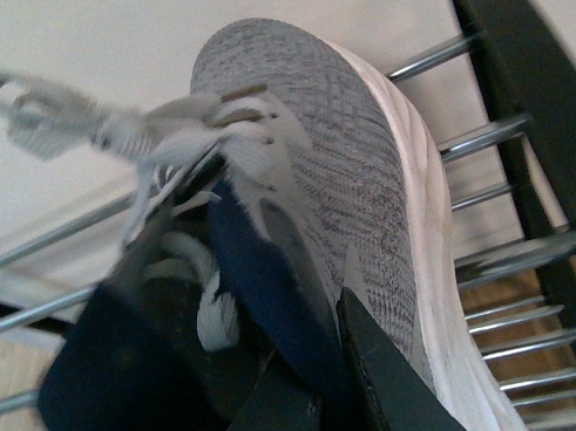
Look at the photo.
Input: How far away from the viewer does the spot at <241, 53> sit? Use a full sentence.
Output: The spot at <241, 53> appears at a camera distance of 0.170 meters.
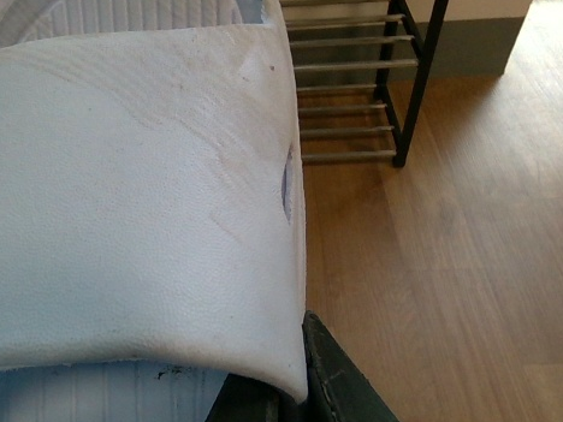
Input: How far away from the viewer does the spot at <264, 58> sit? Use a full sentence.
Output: The spot at <264, 58> appears at a camera distance of 0.097 meters.
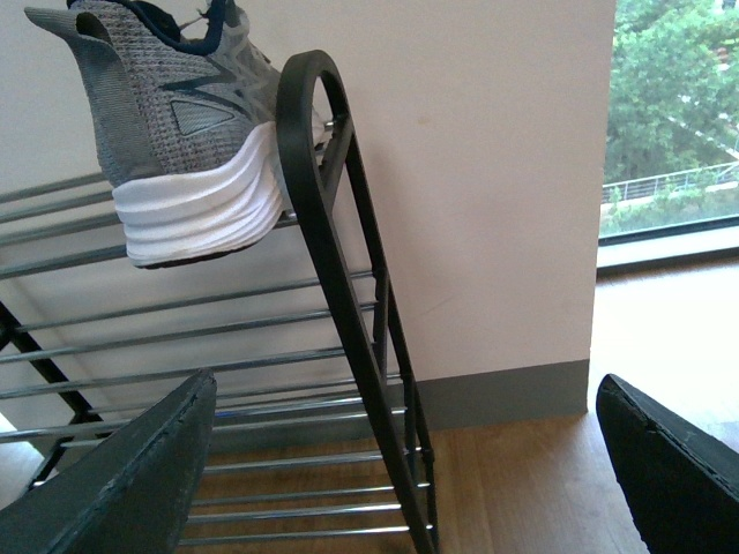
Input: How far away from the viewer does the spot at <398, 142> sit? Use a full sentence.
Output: The spot at <398, 142> appears at a camera distance of 0.476 meters.
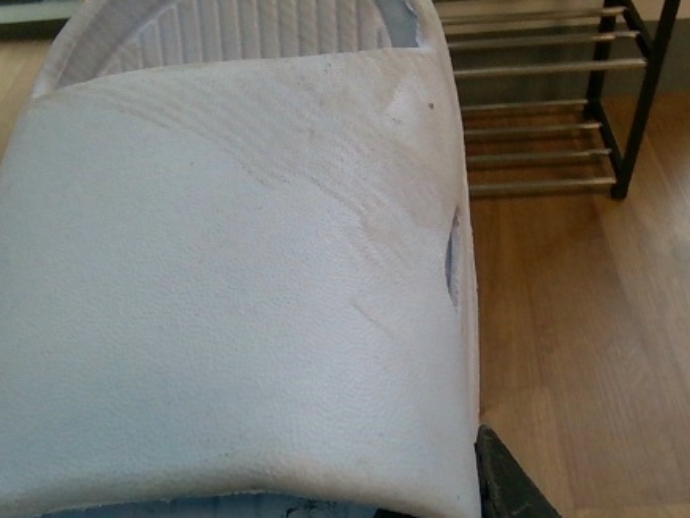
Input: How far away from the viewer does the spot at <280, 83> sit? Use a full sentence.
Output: The spot at <280, 83> appears at a camera distance of 0.092 meters.
